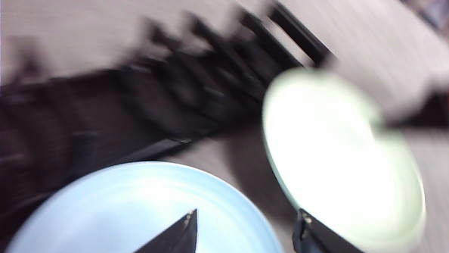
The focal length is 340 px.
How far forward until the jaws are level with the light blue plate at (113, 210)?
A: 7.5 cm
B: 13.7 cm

B

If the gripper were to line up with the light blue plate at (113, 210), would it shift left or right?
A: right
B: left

B

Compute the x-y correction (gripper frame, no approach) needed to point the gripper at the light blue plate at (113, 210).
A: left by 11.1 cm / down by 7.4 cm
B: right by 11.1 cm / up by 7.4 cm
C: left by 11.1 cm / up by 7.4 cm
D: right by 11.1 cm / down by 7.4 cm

A

